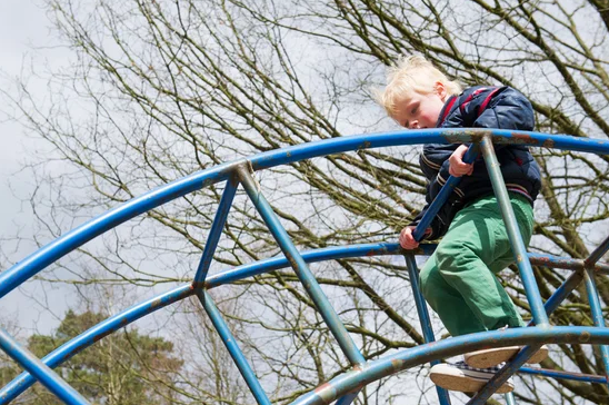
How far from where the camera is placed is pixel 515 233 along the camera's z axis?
3646 millimetres

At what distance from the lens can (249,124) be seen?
398 inches

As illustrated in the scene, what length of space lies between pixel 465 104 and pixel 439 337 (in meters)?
5.93

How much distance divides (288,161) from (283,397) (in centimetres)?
628

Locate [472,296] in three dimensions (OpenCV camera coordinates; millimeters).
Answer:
(436, 243, 4257)

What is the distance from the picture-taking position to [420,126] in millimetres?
5048

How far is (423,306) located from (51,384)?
7.46ft

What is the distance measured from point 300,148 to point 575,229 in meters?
6.23

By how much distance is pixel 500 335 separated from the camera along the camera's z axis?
3.33 meters

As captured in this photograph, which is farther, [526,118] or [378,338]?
[378,338]

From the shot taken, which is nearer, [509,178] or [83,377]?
[509,178]

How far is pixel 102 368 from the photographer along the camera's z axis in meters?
16.1

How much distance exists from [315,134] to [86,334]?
5687 millimetres

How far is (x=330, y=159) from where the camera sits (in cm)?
1011

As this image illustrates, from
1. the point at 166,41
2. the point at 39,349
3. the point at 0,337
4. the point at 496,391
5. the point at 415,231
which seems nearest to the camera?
the point at 0,337

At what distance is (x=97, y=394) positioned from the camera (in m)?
15.6

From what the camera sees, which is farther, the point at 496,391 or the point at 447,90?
the point at 447,90

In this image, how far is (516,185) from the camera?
4617mm

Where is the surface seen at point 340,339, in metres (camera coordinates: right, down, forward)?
(0.07, 0.27, 3.26)

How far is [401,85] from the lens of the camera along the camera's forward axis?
5075 millimetres

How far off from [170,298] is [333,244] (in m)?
4.77

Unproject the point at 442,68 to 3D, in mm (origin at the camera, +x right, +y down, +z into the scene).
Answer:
(835, -808, 9924)

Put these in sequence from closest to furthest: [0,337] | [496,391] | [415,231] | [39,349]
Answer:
1. [0,337]
2. [496,391]
3. [415,231]
4. [39,349]
